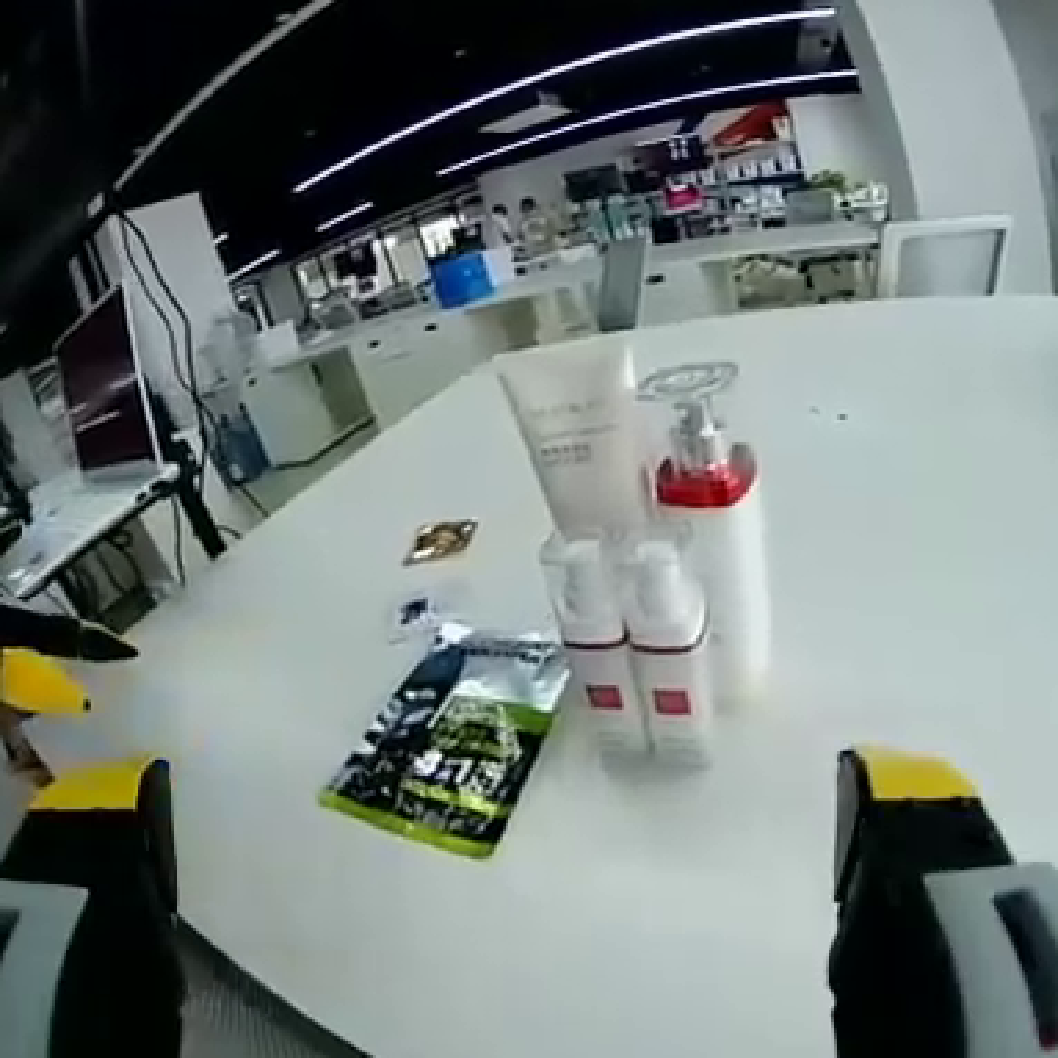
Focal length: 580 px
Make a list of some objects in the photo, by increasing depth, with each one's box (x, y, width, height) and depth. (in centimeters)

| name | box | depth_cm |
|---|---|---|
| small white bottle | [627, 539, 86, 226] | 20.5 |
| white red pump bottle | [638, 362, 133, 342] | 21.7 |
| small white bottle | [541, 533, 108, 224] | 22.1 |
| white squeeze tube | [497, 340, 152, 199] | 23.9 |
| green black snack packet | [320, 624, 249, 235] | 29.2 |
| gold foil packet | [403, 519, 75, 47] | 53.9 |
| black computer monitor | [55, 287, 108, 194] | 64.9 |
| white chair | [876, 215, 138, 83] | 84.8 |
| blue box | [434, 251, 60, 58] | 282.3 |
| black computer monitor | [635, 133, 72, 47] | 429.4 |
| black computer monitor | [564, 166, 60, 38] | 483.9 |
| black computer monitor | [334, 243, 44, 36] | 534.3 |

